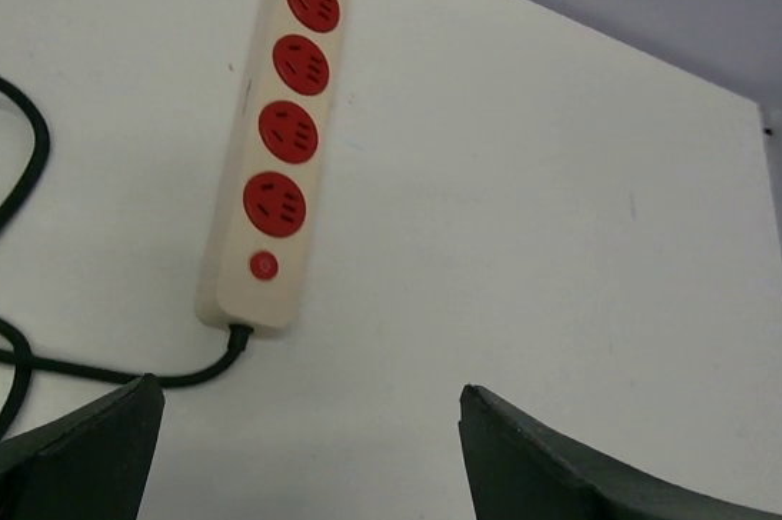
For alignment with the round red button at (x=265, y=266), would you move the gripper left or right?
The round red button at (x=265, y=266)? left.
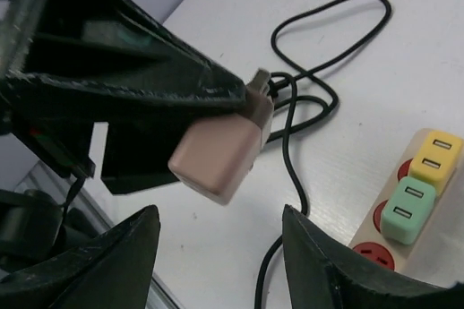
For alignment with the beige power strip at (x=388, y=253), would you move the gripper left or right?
The beige power strip at (x=388, y=253)? right.
